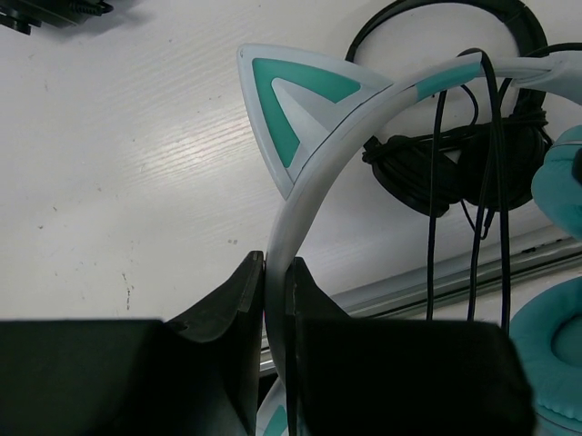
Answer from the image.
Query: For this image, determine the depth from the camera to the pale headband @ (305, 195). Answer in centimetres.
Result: I'd say 13.0 cm.
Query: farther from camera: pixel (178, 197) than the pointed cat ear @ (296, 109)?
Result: yes
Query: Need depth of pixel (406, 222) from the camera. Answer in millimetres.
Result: It's roughly 320 mm from the lens.
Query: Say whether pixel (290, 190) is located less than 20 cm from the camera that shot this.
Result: yes
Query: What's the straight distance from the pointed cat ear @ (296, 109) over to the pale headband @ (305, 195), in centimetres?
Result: Around 3.1 cm.
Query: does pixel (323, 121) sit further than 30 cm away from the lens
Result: no
